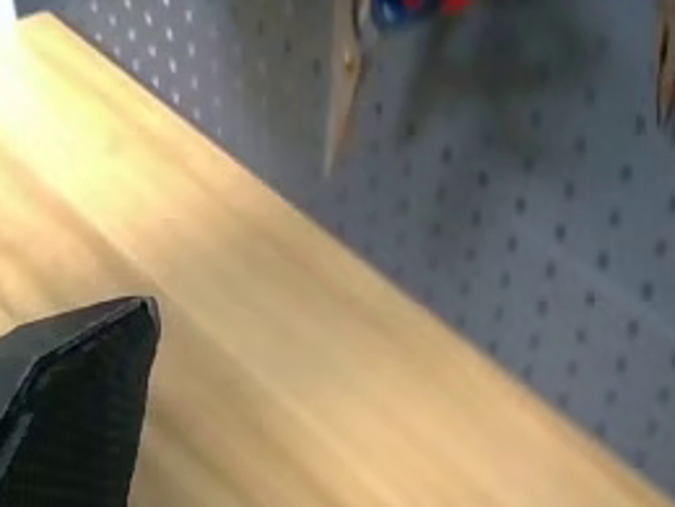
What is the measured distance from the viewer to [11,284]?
22.93 inches

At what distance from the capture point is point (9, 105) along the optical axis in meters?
0.70

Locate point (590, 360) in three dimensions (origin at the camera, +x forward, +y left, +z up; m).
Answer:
(0.480, -0.120, -0.051)

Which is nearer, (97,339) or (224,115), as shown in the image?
(97,339)

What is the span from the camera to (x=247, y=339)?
0.55m

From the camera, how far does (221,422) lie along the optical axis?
51.7cm

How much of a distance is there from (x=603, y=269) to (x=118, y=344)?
0.37 m

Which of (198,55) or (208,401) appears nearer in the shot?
(208,401)

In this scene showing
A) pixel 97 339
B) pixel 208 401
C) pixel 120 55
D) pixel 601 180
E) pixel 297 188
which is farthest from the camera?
pixel 120 55

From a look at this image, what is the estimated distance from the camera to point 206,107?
66.9 centimetres

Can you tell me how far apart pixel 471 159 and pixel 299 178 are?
16.2 cm

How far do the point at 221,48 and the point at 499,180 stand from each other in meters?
0.22

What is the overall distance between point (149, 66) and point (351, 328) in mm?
263

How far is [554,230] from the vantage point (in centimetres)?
45.4

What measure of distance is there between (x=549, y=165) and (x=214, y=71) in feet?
0.90

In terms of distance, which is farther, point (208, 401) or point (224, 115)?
point (224, 115)

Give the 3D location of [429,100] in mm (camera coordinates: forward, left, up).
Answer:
(476, -43, 71)

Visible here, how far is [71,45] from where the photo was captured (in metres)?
0.76

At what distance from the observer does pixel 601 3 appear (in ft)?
1.18

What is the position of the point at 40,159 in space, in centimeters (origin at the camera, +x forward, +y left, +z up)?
(66.2, 18.6, 5.9)

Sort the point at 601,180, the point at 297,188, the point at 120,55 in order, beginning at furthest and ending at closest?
the point at 120,55 > the point at 297,188 > the point at 601,180

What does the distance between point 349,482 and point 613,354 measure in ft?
0.46

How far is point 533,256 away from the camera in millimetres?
476
